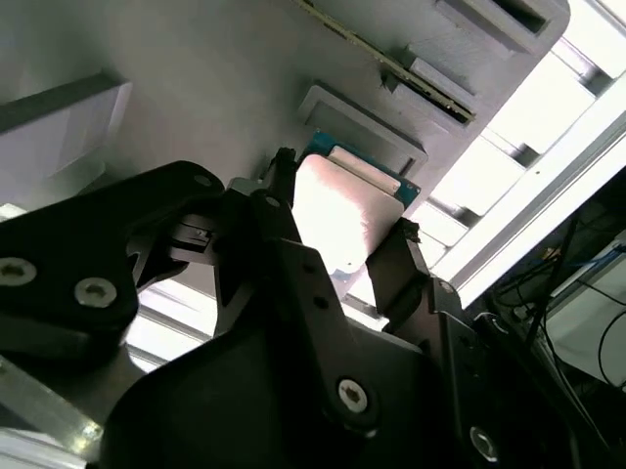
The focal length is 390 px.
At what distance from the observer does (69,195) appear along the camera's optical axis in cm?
19.7

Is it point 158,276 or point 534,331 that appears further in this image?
point 534,331

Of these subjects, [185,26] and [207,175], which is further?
[185,26]

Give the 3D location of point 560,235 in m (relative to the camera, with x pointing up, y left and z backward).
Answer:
(-0.010, -0.743, -1.145)

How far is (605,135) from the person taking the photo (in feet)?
0.58

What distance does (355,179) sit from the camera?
13.7cm

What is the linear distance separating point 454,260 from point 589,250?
3.714 ft

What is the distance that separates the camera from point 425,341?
9.6 centimetres

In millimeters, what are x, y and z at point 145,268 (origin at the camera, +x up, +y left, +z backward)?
(-9, 42, -97)

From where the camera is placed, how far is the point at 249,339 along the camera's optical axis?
7.4cm

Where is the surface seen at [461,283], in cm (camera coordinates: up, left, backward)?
(-3.0, -8.7, -22.4)

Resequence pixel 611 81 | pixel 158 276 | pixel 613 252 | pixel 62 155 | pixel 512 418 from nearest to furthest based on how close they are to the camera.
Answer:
pixel 512 418, pixel 158 276, pixel 62 155, pixel 611 81, pixel 613 252

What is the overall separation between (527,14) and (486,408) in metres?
0.13

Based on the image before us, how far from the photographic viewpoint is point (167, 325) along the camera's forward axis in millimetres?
253

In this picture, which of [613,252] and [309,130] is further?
[613,252]

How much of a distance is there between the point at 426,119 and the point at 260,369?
0.14 meters

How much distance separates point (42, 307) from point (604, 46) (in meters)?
0.21

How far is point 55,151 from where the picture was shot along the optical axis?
137 millimetres

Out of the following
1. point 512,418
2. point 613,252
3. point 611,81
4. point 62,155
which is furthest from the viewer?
point 613,252

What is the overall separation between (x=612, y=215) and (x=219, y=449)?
1309 mm

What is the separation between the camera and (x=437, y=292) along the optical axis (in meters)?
0.11

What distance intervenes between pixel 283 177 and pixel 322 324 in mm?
65

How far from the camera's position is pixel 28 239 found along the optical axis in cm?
6.6
